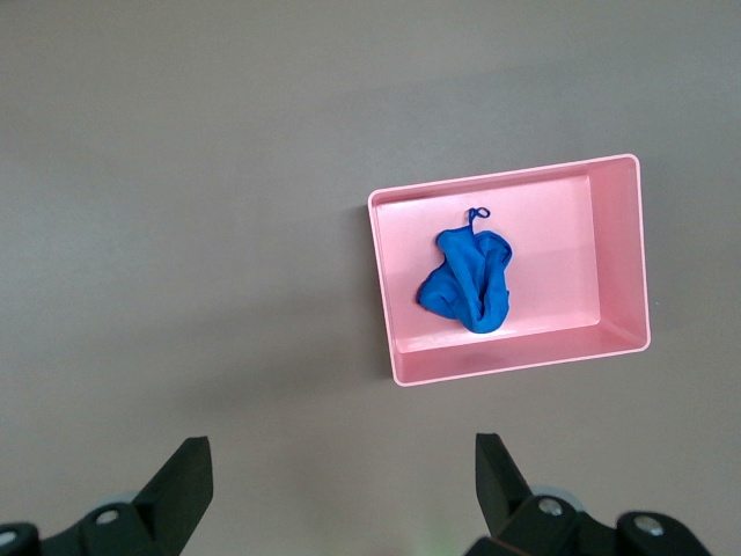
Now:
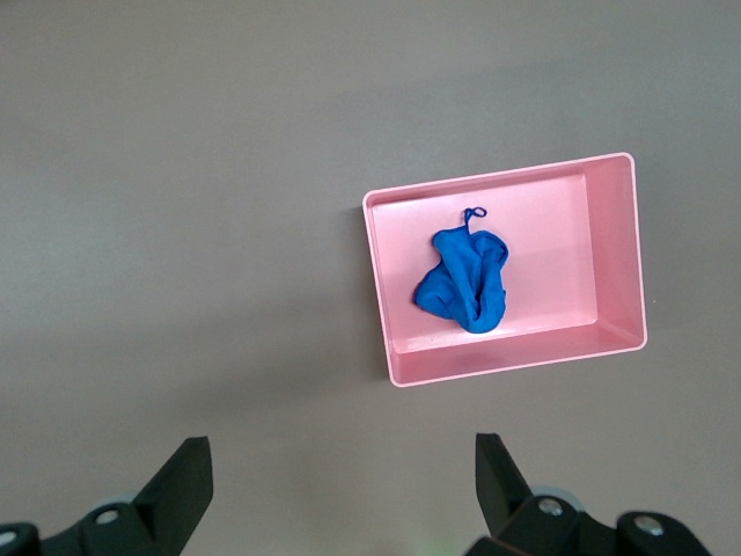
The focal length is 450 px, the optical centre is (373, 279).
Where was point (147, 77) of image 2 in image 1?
[153, 73]
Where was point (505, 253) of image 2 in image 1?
[509, 253]
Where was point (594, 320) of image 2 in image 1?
[597, 321]
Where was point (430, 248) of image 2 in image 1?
[434, 248]
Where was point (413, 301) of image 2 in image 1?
[417, 301]
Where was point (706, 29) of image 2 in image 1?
[712, 31]
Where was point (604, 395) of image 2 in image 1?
[606, 396]
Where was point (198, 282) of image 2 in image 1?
[202, 279]
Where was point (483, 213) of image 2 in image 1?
[487, 214]
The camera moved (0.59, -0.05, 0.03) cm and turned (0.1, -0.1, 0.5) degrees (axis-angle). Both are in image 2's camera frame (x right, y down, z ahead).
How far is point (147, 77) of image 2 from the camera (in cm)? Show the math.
Same point in image 1: (153, 73)
Lens distortion: small
Without the rotation = (153, 73) rotated by (-0.1, 0.1, -0.5) degrees = (152, 76)
Shift in x = 152 - 147 = 5 px, too small to triangulate
Depth by eye ≈ 59.0 cm
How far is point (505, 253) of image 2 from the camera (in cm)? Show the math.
Same point in image 1: (509, 253)
Lens distortion: small
Without the rotation = (509, 253) rotated by (-0.1, 0.1, -0.5) degrees = (510, 253)
Shift in x = 510 - 505 = 5 px, too small to triangulate
Depth by eye ≈ 61.2 cm
